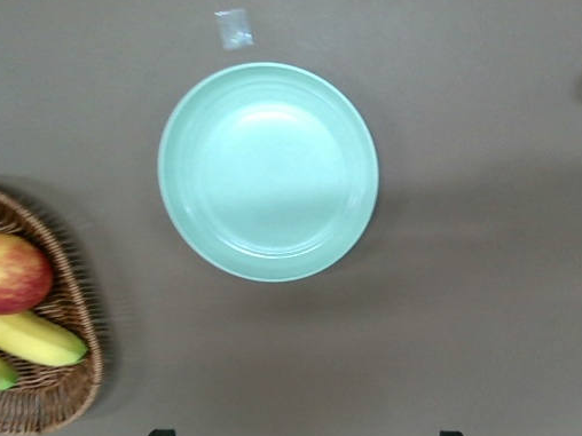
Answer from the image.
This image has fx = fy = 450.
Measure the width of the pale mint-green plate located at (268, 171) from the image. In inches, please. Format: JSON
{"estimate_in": 7.8}
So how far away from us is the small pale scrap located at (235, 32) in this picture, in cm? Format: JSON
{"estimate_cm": 38.6}
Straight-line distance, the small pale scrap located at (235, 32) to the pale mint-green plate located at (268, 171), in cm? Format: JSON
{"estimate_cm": 12.2}
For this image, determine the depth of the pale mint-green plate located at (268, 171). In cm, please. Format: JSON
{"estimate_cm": 42.0}
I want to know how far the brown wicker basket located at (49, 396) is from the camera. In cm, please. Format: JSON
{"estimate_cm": 48.6}
